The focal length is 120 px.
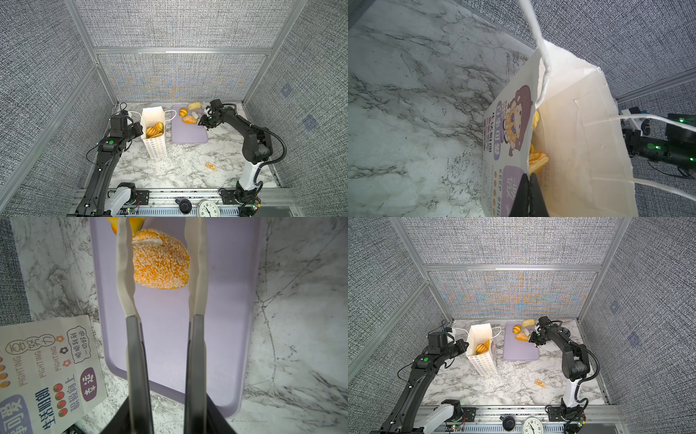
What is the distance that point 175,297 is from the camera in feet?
0.60

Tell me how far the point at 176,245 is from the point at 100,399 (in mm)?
363

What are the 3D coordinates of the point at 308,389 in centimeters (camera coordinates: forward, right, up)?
(13.2, 15.2, -7.0)

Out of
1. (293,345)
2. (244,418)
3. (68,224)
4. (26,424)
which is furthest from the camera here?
(68,224)

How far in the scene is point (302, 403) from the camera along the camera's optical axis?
0.450 feet

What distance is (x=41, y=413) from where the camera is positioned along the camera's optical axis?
0.698 feet

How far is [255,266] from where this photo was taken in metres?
0.13

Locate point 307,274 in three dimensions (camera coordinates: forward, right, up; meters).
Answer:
(0.118, 0.135, 0.043)

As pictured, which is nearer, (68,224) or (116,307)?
(116,307)

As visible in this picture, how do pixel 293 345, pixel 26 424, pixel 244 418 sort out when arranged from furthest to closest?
pixel 26 424, pixel 244 418, pixel 293 345

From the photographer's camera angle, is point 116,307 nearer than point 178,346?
No

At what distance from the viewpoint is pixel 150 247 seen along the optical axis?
13.4 centimetres

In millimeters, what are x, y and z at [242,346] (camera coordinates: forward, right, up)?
(152, 93, -29)

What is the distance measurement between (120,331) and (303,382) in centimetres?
27.9

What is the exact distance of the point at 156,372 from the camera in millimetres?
226

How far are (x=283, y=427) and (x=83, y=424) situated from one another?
1.838 ft

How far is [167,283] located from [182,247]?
40 millimetres

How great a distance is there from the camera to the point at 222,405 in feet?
0.58

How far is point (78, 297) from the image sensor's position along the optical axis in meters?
0.31

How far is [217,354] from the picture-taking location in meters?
0.17

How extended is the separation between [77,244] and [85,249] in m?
0.03

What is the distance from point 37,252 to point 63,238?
0.550ft

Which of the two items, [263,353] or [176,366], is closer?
[263,353]
